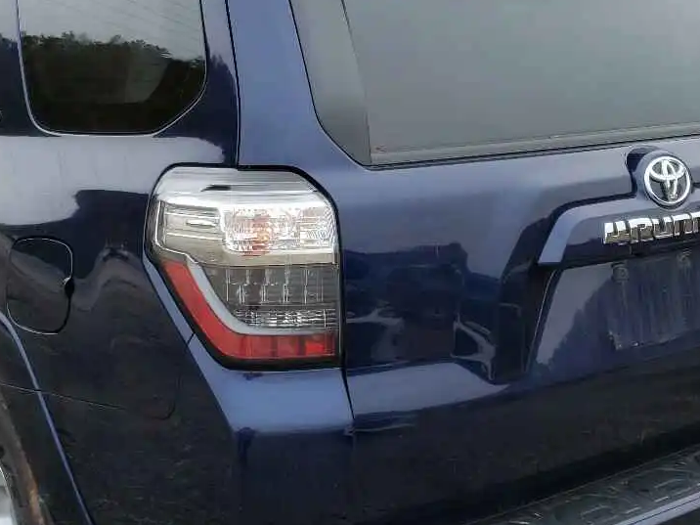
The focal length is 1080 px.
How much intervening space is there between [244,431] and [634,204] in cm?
87

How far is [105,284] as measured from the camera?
6.21 ft

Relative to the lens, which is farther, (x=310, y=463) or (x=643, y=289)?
(x=643, y=289)

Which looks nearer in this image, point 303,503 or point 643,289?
point 303,503

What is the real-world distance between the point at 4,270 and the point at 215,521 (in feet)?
2.34

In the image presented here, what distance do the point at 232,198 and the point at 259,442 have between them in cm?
40

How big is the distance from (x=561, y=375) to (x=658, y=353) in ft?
0.88

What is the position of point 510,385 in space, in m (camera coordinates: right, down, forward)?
(0.28, 0.22, 1.93)

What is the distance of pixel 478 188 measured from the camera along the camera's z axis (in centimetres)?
191

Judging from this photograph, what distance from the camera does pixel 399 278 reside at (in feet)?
5.99

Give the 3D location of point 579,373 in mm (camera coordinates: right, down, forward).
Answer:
(421, 206, 2029)

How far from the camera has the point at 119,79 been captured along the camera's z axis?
2.06m

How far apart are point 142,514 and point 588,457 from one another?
85cm

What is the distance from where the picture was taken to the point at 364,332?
1.81m

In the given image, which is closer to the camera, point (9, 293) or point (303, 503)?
point (303, 503)

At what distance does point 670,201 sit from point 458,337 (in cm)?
56

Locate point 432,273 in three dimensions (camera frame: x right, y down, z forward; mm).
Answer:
(139, 18, 1853)

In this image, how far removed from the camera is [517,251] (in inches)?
75.7

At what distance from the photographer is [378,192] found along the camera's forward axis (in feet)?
5.99

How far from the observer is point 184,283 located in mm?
1795

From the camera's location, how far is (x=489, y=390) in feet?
6.27
